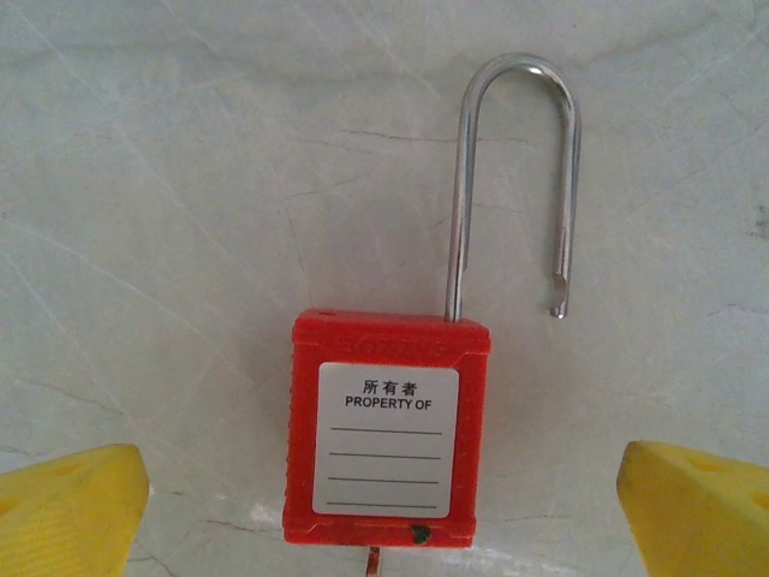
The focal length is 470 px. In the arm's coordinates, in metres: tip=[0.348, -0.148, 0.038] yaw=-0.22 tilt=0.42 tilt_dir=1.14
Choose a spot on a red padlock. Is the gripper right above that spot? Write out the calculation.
Red padlock: at (385, 428)
Going straight down, the gripper lands at: (381, 468)
Offset right in the image ≈ 0.001 m
Offset up in the image ≈ 0.008 m
Image right, in the arm's axes = (cos(yaw), sin(yaw)) = (cos(-0.22), sin(-0.22)) = (0.976, -0.218)
Image up, in the arm's axes = (-sin(yaw), cos(yaw)) = (0.218, 0.976)
Move = offset right × image right + offset up × image up = 0.001 × (0.976, -0.218) + 0.008 × (0.218, 0.976) = (0.003, 0.008) m
Target = tip + move = (0.348, -0.148) + (0.003, 0.008) = (0.351, -0.140) m
Distance to move = √(0.003² + 0.008²) = 0.009 m
Lined up (within 0.02 m)? 0.009 < 0.02, so yes
